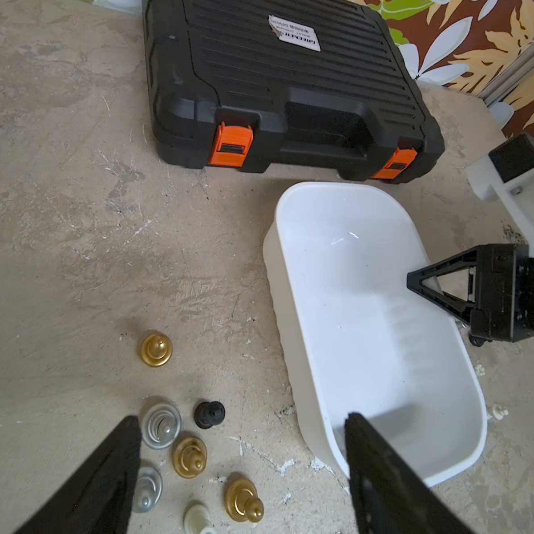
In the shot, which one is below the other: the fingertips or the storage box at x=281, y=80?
the fingertips

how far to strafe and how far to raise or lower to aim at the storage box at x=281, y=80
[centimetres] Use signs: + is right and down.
[+3.7, -10.5]

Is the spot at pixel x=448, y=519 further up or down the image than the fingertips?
down

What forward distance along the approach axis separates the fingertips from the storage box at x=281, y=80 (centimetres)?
30.4

